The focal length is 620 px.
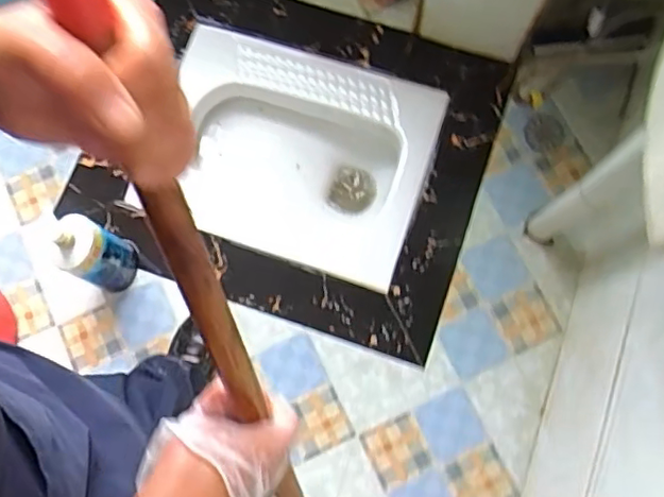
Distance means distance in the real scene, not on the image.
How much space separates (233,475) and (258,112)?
1.045 metres

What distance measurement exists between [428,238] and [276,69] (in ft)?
1.606

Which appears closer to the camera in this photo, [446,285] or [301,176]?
[446,285]

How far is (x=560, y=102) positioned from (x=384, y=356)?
2.039ft

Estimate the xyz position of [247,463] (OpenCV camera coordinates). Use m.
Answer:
(-0.052, 0.132, 0.381)

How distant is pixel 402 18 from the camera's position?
1244 millimetres

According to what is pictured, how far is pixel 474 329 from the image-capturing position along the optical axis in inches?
44.09

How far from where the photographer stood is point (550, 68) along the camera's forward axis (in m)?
1.019

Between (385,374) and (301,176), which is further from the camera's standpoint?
(301,176)

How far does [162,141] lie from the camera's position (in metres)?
0.266

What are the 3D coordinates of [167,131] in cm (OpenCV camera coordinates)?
(-7.1, -5.0, 26.5)

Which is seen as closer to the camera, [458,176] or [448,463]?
[448,463]

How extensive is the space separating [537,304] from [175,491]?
909 millimetres

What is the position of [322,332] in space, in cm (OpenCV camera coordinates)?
(-1.8, 15.6, 113.9)

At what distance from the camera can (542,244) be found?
114.5 cm

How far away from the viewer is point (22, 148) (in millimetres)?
1234

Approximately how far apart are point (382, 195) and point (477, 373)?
43.7cm

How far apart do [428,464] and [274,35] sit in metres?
0.906

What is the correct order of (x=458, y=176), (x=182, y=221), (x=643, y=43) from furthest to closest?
(x=458, y=176)
(x=643, y=43)
(x=182, y=221)

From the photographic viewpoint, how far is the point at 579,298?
1.071 metres

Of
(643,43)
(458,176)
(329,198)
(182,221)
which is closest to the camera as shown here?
(182,221)

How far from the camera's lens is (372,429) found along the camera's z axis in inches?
43.37

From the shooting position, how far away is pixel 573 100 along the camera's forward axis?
1.226 metres
